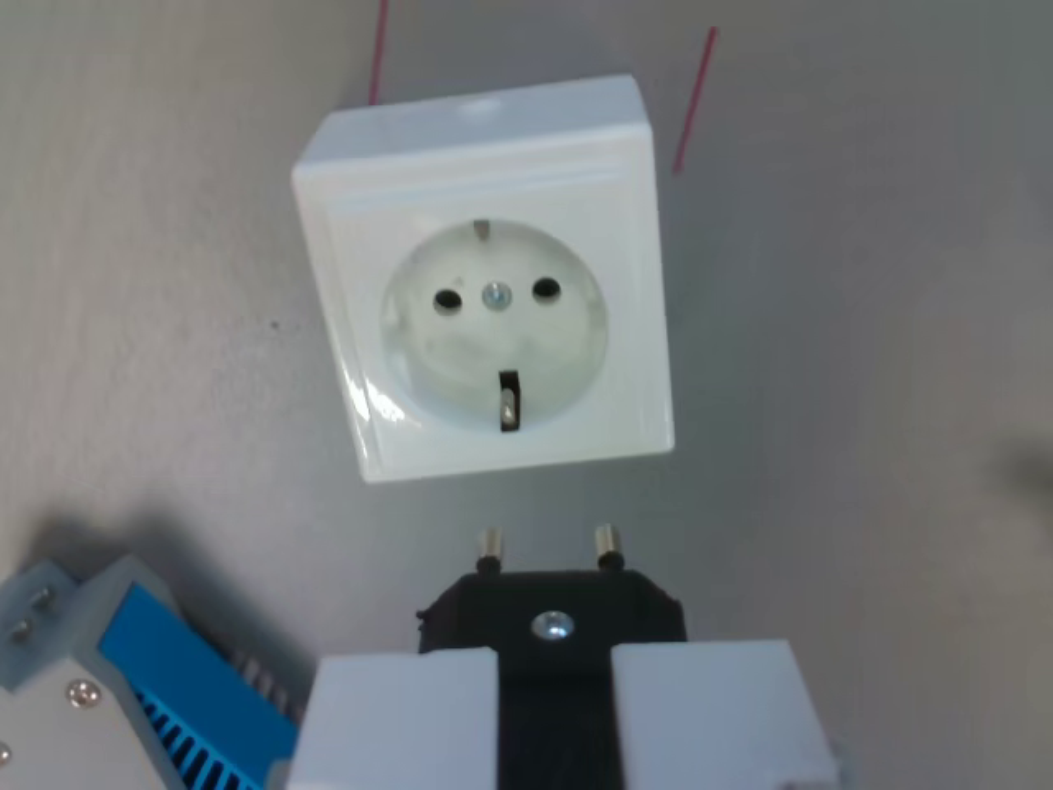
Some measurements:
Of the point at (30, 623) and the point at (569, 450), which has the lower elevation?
the point at (30, 623)
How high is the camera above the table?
approximately 21.1 cm
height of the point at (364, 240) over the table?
approximately 5.0 cm
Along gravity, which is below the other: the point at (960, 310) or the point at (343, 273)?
the point at (960, 310)
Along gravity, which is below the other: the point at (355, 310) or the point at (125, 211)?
the point at (125, 211)
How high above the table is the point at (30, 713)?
approximately 4.1 cm
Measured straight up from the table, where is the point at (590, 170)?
approximately 4.9 cm
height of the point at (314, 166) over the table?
approximately 4.6 cm
